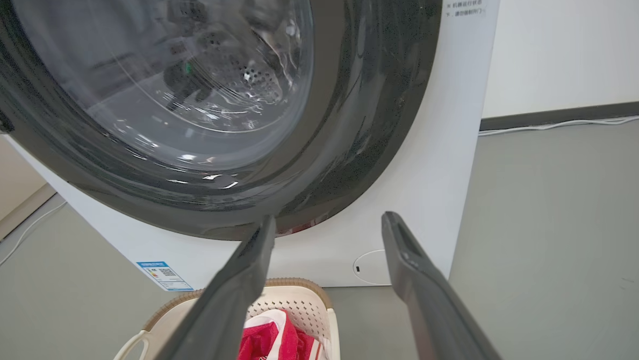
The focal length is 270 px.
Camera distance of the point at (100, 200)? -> 34.5 cm
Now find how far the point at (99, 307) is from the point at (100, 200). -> 44.0 cm
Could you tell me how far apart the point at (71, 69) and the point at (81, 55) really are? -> 2.0 cm
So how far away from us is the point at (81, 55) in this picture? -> 27.5 cm
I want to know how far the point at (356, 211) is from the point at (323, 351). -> 21.5 cm
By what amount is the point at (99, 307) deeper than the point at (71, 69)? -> 33.0 cm
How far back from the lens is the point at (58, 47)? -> 26.2 cm
